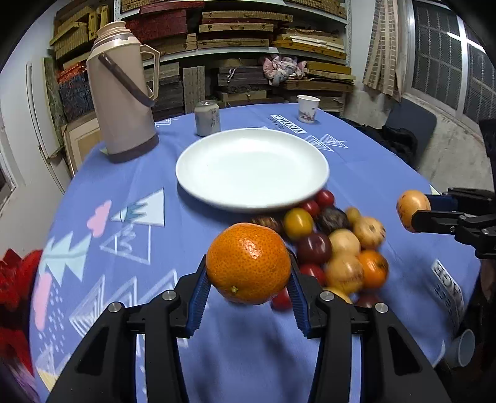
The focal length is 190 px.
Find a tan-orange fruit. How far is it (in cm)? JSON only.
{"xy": [248, 263], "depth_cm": 8.6}
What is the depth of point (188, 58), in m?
1.00
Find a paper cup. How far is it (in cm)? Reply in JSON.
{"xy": [307, 104], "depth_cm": 50.6}
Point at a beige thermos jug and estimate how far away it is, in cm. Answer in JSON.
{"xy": [123, 98], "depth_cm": 30.6}
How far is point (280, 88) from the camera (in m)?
1.28
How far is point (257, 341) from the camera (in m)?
0.15
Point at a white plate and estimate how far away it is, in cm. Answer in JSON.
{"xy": [238, 170], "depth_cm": 33.3}
